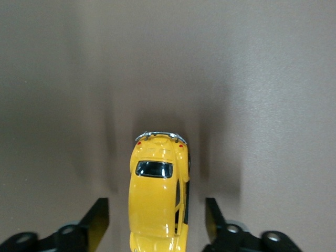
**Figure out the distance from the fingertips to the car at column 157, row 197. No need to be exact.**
3 cm

